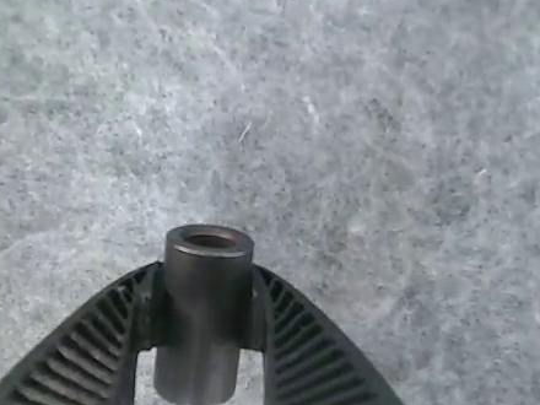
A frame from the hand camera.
How much extra depth does point 284,64 have over point 327,325? Write numbers in words. two inches
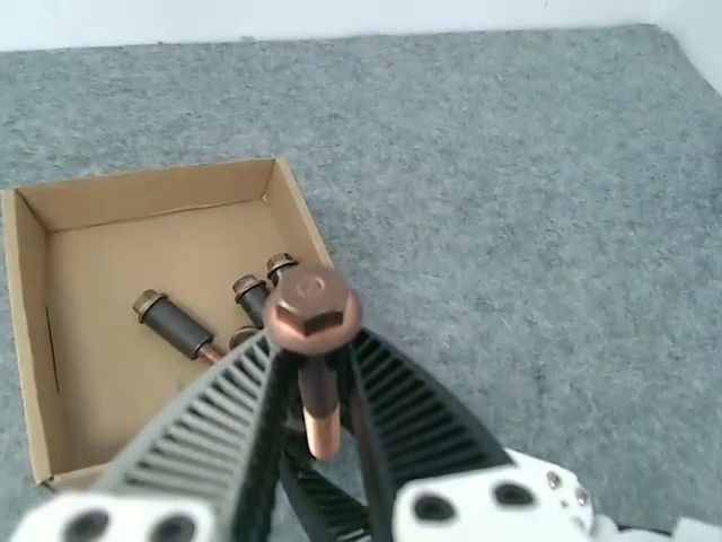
How much extra depth does point 248,115 have over point 231,387? Write numbers in words. eleven inches
